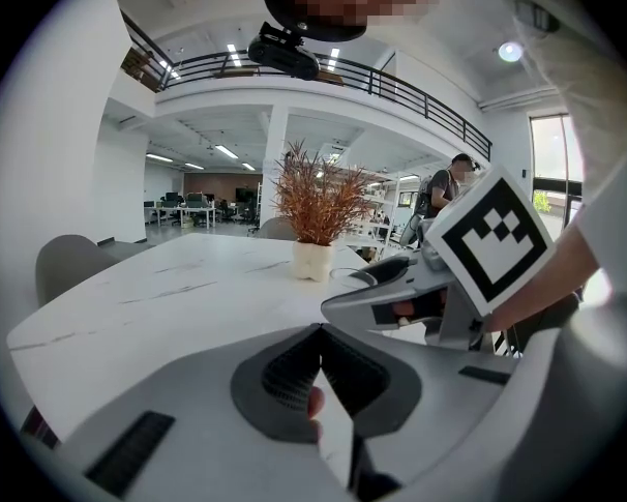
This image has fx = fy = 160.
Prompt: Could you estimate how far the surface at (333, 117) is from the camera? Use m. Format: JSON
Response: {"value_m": 2.0}

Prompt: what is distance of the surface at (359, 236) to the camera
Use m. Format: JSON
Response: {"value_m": 2.8}

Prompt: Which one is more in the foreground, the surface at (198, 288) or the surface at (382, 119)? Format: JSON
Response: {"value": "surface at (198, 288)"}

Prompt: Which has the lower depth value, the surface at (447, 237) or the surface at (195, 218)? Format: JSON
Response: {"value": "surface at (447, 237)"}

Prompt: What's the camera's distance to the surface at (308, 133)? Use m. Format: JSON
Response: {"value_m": 2.9}

